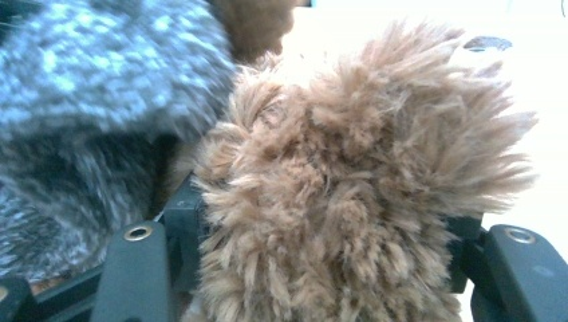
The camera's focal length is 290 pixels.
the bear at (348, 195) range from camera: 6.2 centimeters
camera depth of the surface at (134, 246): 6.1 centimeters
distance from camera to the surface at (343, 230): 6.1 centimeters
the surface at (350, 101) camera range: 6.3 centimeters
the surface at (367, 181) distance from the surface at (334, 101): 1.9 centimeters
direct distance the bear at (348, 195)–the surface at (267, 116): 2.6 centimeters
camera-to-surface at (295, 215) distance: 6.2 centimeters
